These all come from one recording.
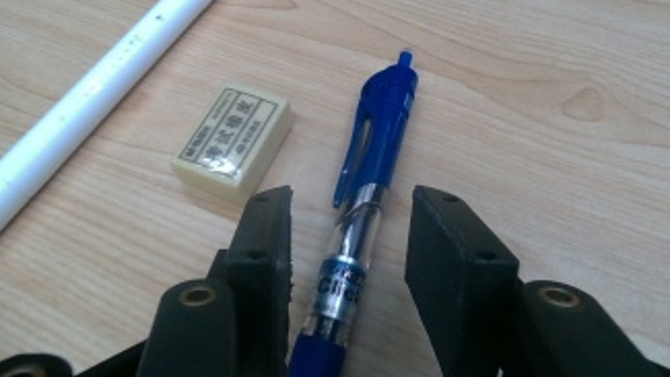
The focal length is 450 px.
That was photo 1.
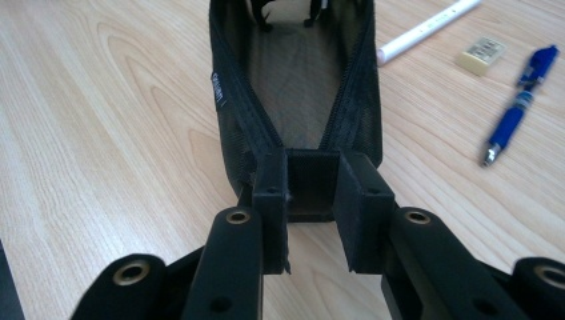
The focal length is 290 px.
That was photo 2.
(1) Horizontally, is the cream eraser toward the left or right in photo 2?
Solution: right
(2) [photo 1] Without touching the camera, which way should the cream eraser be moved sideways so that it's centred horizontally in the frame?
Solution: right
